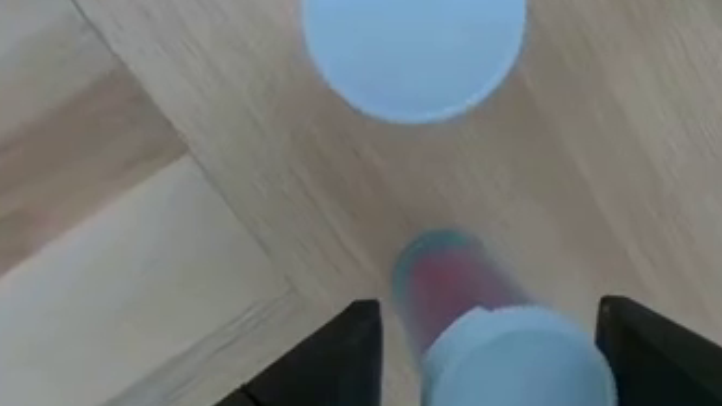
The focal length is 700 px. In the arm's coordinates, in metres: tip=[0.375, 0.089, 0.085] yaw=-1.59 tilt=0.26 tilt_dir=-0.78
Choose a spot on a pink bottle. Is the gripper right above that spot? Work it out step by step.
Pink bottle: pixel (488, 381)
Where the gripper would land: (489, 331)
Error right in the image ≈ -0.007 m
Error up in the image ≈ 0.002 m
Image right, in the arm's axes = (cos(yaw), sin(yaw)) = (cos(-1.59), sin(-1.59)) = (-0.019, -1.000)
Image up, in the arm's axes = (-sin(yaw), cos(yaw)) = (1.000, -0.019)
Move = error right × image right + error up × image up = -0.007 × (-0.019, -1.000) + 0.002 × (1.000, -0.019) = (0.002, 0.007) m
Goal = tip + move = (0.375, 0.089) + (0.002, 0.007) = (0.377, 0.096) m
Length of the move = √(0.002² + 0.007²) = 0.007 m
Lined up (within 0.02 m)? 0.007 < 0.02, so yes
